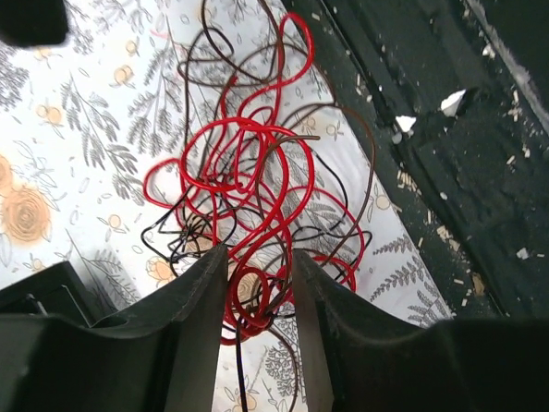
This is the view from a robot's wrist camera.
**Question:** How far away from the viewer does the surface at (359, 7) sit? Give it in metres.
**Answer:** 0.214 metres.

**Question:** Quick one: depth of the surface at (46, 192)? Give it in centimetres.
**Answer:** 25.8 centimetres.

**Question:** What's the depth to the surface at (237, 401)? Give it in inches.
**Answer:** 9.3 inches.

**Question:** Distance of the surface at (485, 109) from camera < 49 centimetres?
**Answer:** Yes.

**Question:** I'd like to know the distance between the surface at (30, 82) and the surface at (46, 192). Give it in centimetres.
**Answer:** 8.1 centimetres.

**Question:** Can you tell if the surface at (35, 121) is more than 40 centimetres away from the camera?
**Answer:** No.

